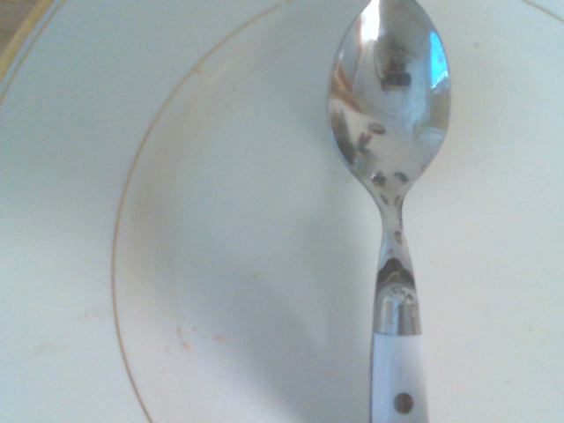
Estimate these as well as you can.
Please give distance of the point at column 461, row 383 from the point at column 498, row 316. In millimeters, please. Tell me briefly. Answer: approx 21 millimeters
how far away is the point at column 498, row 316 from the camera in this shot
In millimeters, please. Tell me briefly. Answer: Close to 151 millimeters.
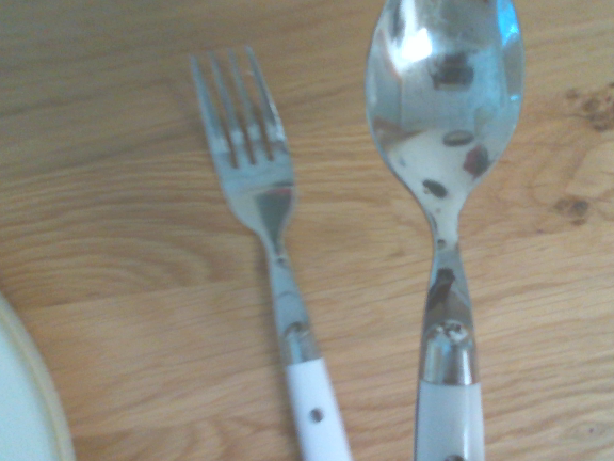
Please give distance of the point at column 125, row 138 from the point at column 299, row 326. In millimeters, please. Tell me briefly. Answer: approx 84 millimeters
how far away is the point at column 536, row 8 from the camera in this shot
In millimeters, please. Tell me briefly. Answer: Close to 217 millimeters.
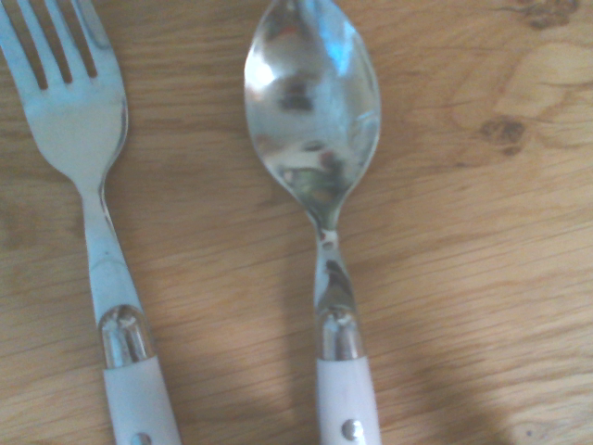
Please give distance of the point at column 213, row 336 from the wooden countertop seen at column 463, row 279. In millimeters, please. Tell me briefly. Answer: approx 66 millimeters
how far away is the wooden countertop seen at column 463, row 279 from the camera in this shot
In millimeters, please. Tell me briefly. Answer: Close to 146 millimeters.
